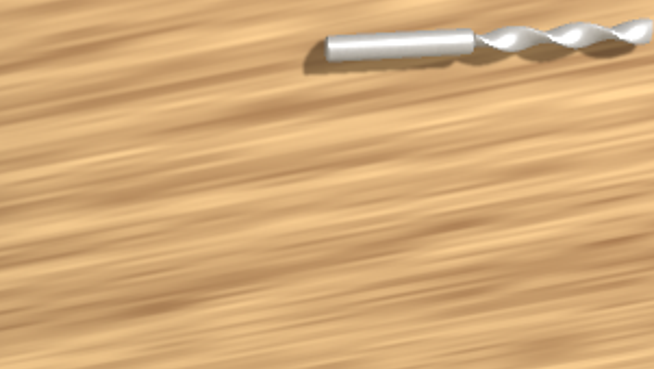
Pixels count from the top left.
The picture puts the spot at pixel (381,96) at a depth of 177 mm.
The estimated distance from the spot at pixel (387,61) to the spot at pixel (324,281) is 46 mm.
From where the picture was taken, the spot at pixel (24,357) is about 196 mm away.
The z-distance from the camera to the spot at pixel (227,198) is 184 mm.
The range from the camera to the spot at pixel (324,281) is 193 mm.
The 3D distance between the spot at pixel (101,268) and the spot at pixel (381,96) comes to 64 mm.
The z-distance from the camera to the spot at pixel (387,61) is 175 mm.
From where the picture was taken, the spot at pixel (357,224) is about 188 mm away.
